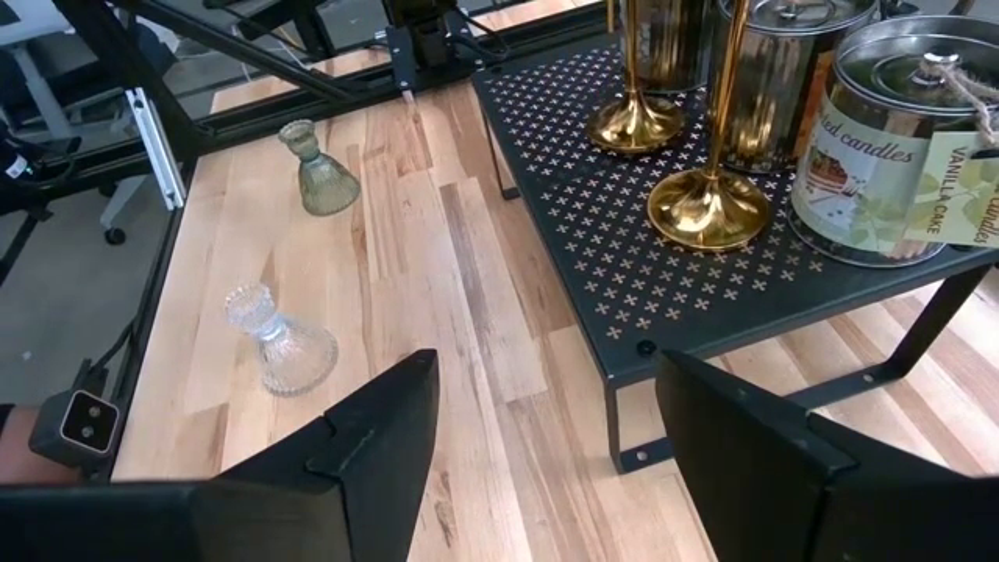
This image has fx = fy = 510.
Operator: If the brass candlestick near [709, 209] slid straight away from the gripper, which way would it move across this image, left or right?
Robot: right
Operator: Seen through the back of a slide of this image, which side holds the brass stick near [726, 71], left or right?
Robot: left
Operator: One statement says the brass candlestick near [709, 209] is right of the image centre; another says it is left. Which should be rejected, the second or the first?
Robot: the second
